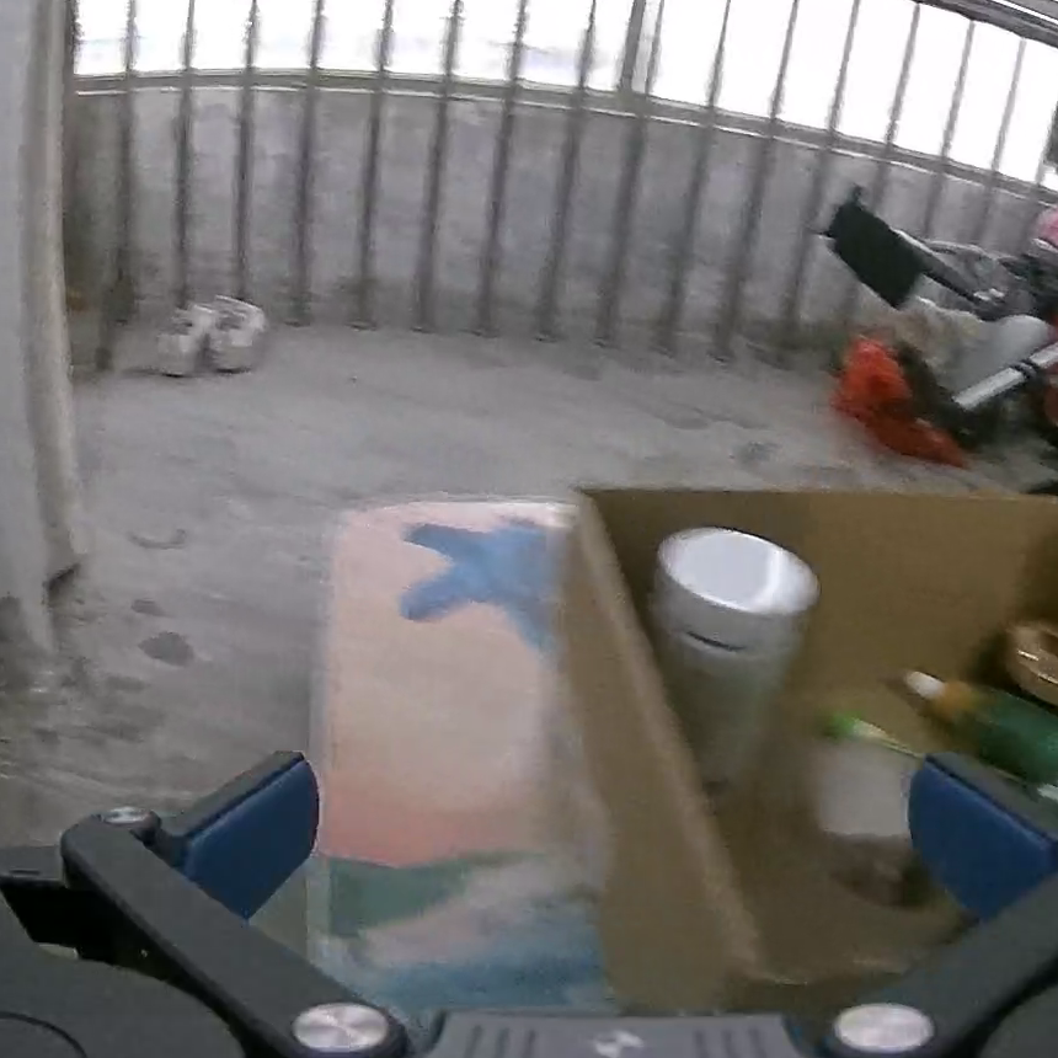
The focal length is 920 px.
The white cap at 725,587: how wide? Round it.

~0.05 m

What's the as-the-crow-flies distance from the white cap at 725,587 to the cardboard box at 725,909? Round it.

~0.14 m

Need to know the nearer one: the cardboard box at 725,909 or the white cap at 725,587.

The cardboard box

